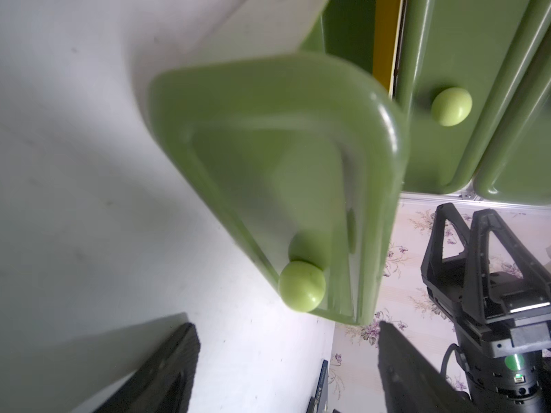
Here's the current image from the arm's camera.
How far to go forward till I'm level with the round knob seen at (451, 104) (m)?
~0.10 m
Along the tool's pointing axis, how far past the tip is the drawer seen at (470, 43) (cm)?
~10 cm
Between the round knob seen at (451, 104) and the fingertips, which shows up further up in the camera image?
the round knob seen at (451, 104)
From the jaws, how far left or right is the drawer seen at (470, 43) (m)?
0.11 m right
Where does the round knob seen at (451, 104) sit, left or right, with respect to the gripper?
right
